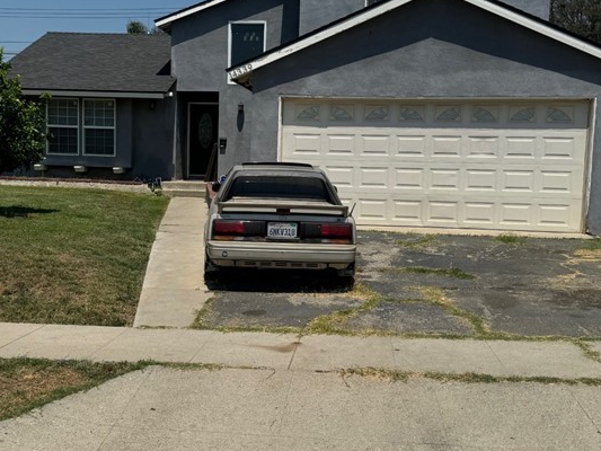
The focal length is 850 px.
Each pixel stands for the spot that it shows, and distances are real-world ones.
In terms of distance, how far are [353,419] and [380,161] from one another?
32.4 ft

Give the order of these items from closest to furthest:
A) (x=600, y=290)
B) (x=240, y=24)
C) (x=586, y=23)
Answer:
(x=600, y=290) → (x=240, y=24) → (x=586, y=23)

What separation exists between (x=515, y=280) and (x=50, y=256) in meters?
6.21

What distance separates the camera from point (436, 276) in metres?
11.5

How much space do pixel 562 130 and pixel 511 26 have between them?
2053 millimetres

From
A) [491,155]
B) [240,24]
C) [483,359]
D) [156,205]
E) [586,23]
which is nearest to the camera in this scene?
[483,359]

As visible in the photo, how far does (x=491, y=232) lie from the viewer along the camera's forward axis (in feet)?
50.4

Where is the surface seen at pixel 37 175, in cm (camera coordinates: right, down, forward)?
(-773, -148, 2461)

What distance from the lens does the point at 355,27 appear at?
15.6 meters

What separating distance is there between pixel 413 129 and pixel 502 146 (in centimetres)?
161

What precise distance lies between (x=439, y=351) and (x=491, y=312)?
1.85 m

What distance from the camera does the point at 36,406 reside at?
6.28m

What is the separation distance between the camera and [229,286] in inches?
424

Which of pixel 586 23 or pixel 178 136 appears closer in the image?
pixel 178 136

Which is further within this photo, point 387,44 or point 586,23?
point 586,23

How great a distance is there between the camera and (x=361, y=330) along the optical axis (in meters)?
8.80

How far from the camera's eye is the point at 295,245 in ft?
33.0

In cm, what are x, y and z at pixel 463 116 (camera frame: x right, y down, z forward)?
(295, -196, 1556)

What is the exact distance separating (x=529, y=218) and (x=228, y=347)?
29.5ft

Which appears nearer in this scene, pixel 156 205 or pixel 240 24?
pixel 156 205

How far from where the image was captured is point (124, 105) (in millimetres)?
24469

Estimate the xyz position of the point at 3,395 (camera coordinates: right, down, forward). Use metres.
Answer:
(-2.34, 1.34, 6.54)

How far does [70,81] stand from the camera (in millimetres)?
24498
